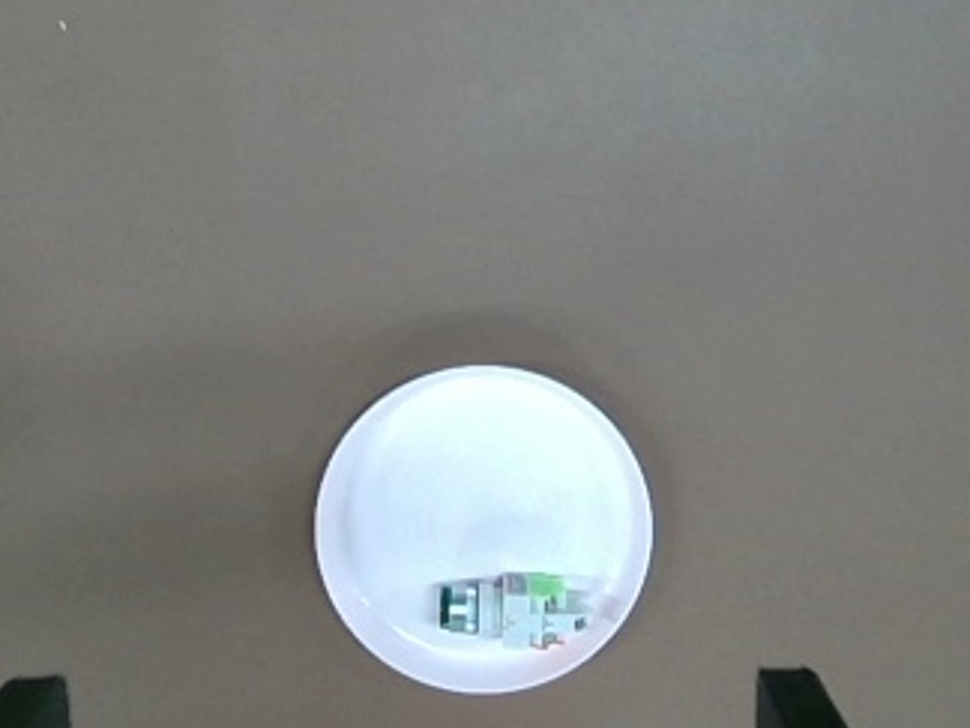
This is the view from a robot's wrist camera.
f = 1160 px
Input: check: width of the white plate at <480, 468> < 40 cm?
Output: yes
